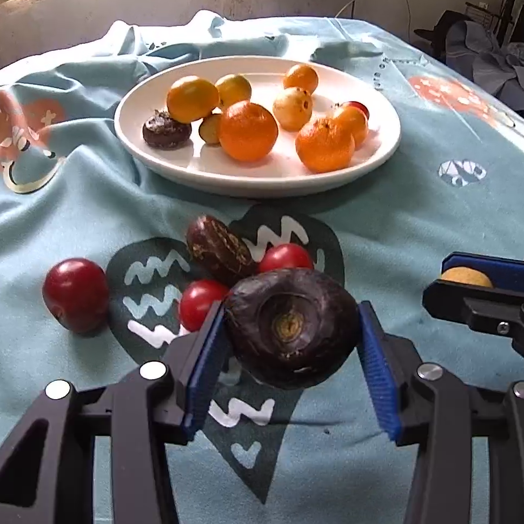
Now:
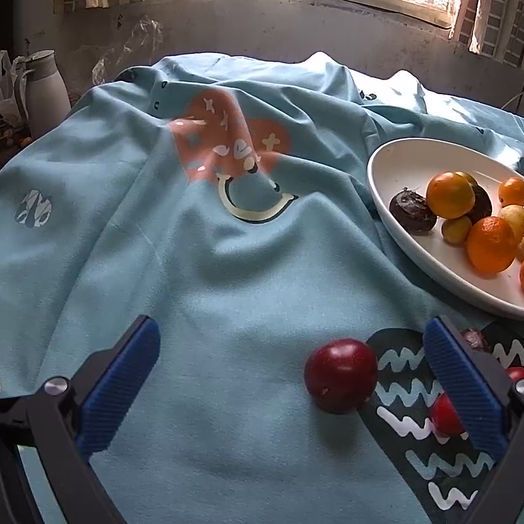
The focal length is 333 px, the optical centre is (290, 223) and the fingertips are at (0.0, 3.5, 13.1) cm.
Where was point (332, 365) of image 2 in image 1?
[56, 285]
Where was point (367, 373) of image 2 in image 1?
[82, 285]
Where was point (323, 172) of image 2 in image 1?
[83, 125]
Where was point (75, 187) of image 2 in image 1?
out of view
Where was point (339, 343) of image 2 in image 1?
[57, 263]
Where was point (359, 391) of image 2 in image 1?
[82, 304]
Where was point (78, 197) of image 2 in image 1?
out of view
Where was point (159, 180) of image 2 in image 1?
out of view
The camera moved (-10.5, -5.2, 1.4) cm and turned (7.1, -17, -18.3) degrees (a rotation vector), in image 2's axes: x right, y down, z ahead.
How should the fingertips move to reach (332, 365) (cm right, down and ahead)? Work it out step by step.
Same point in image 1: (56, 285)
Lens distortion: too large to triangulate
Estimated depth ~ 15.0 cm
Right of the camera ~ 2.1 cm
Down from the camera ~ 6.9 cm
Offset = (right, down, depth) - fingertips = (2.1, 6.9, 15.0) - (0.0, 3.5, 13.1) = (2.1, 3.4, 1.9) cm
If I closed now, would that point be between the fingertips? no
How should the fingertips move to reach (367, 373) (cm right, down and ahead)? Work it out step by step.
Same point in image 1: (82, 285)
Lens distortion: too large to triangulate
Estimated depth ~ 15.1 cm
Right of the camera ~ 3.8 cm
Down from the camera ~ 7.5 cm
Offset = (right, down, depth) - fingertips = (3.8, 7.5, 15.1) - (0.0, 3.5, 13.1) = (3.8, 4.0, 2.0) cm
If I closed now, would that point be between the fingertips? no
